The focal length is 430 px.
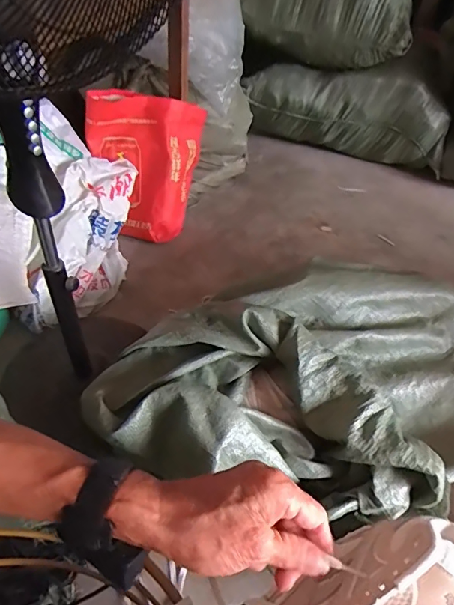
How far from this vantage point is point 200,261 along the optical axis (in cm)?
125.8

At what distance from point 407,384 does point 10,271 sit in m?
0.823

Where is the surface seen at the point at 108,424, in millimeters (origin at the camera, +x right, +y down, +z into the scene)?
(-198, 203, 712)

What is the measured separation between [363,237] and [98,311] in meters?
0.873

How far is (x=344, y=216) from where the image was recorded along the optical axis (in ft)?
4.888

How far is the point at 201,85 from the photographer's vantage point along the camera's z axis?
48.45 inches

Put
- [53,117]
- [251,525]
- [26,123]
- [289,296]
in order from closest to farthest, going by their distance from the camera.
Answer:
1. [251,525]
2. [26,123]
3. [289,296]
4. [53,117]

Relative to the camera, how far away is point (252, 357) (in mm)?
840

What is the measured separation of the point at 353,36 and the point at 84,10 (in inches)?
49.81

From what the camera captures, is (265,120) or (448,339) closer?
(448,339)

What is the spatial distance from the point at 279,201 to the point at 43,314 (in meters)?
0.897

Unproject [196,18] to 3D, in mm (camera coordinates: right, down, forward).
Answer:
(-82, -766, 1152)

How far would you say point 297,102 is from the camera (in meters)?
1.586

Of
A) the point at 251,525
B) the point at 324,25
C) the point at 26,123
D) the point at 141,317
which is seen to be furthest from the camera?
the point at 324,25

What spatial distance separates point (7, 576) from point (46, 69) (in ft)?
2.340

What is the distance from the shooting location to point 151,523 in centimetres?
27.7

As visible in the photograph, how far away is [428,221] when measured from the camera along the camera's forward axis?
1.483m

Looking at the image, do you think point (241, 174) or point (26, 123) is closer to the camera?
point (26, 123)

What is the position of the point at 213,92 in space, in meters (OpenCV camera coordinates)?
(-0.042, -0.622, 1.270)

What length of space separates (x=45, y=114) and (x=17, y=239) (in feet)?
1.089

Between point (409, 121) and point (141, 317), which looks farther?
point (409, 121)

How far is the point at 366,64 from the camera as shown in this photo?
1.483 meters

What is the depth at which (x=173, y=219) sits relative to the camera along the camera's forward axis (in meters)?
1.296
